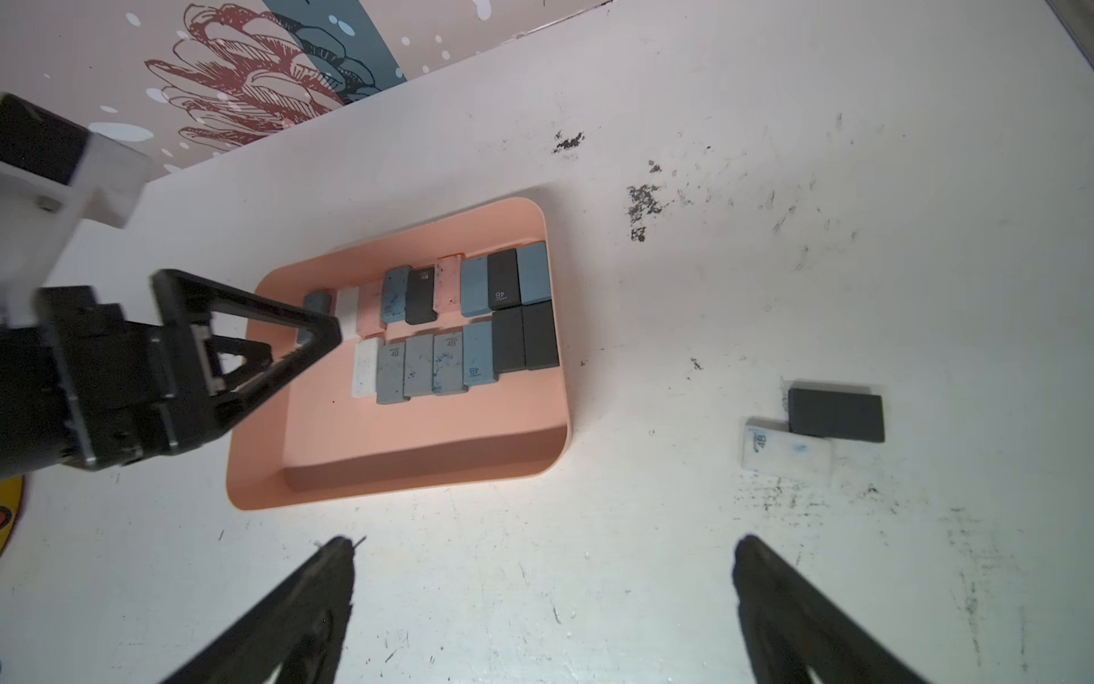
Prompt: Which 3D move takes the black eraser near (835, 414) to the white eraser near (785, 454), stated as camera left/right, up/down and forward/back distances?
Response: Left 2.8 cm / down 2.2 cm / forward 0.1 cm

Prompt: The black eraser near (835, 414) wider than 4.8 cm? (Y/N)
Response: N

